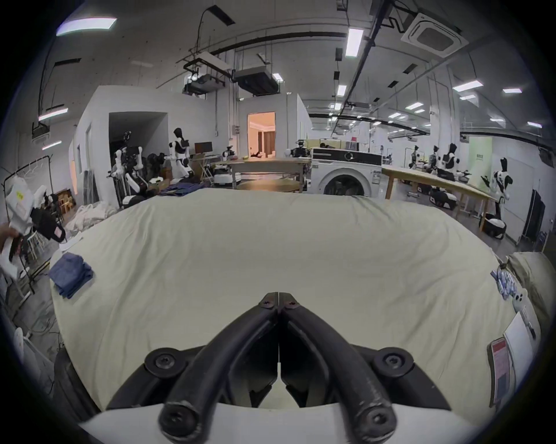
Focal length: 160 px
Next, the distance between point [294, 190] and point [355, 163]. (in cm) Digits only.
65.7
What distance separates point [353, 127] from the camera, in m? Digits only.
6.512
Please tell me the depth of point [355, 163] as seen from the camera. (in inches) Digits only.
45.1
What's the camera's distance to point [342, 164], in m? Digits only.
1.178
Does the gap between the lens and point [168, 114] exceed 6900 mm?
no
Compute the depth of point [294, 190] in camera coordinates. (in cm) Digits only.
160.5
